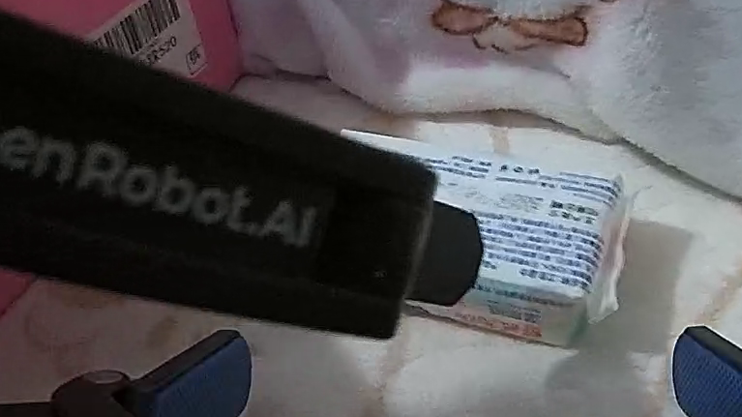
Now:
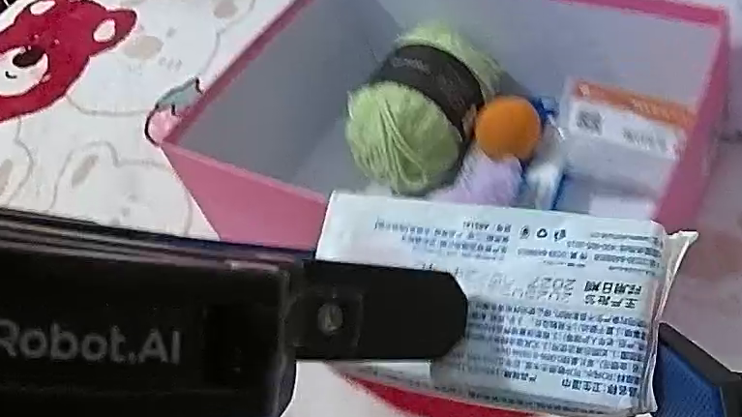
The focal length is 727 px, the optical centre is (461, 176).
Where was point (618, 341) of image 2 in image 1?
moved
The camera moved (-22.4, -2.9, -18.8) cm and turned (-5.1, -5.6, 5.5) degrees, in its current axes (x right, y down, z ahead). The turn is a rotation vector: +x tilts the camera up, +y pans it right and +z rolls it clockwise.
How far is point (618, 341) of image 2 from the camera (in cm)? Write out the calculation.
In image 1: it moved, so can't triangulate
Depth by eye ~ 12.1 cm
